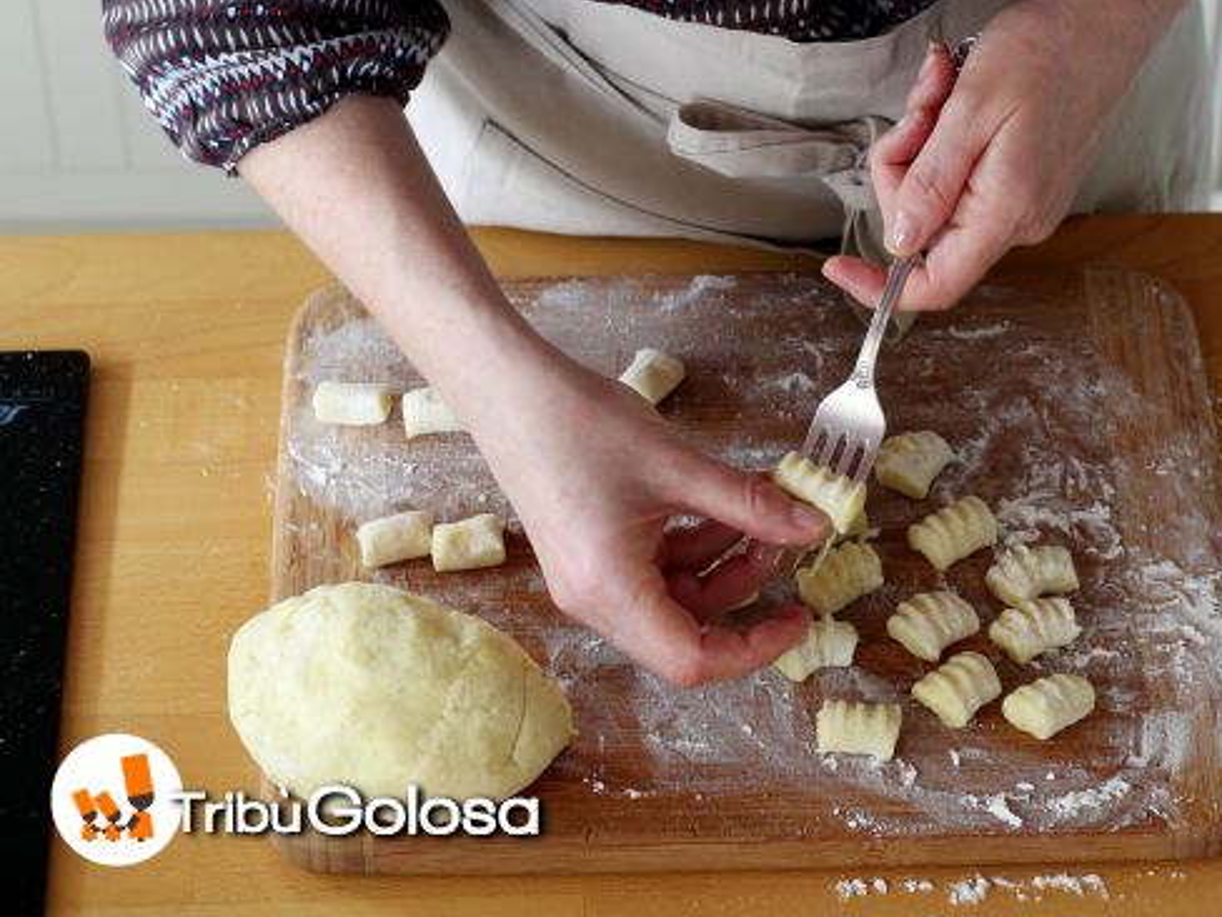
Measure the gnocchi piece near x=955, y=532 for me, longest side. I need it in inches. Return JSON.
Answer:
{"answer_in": 1.4}
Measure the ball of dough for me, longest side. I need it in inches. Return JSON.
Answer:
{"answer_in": 5.2}
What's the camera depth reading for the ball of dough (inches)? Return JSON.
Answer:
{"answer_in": 43.3}
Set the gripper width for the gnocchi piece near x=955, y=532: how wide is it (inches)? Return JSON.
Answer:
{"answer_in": 0.8}
